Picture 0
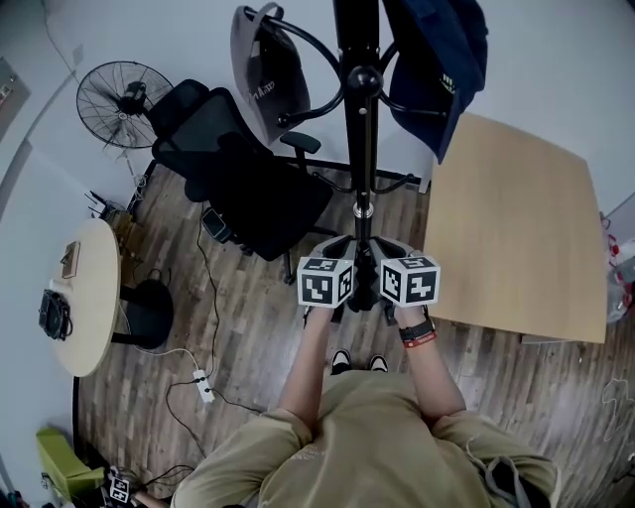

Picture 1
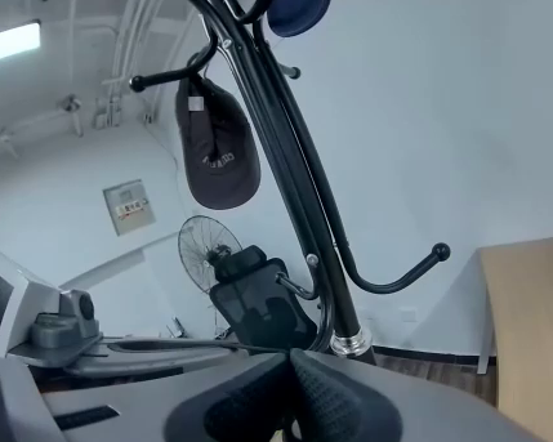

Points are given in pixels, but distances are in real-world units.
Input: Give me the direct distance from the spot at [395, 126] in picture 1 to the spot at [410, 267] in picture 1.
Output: 714 mm
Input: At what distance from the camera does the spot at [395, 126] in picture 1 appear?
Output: 795 mm
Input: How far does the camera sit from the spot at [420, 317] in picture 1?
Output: 894 mm
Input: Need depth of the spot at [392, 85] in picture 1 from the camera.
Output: 747 mm
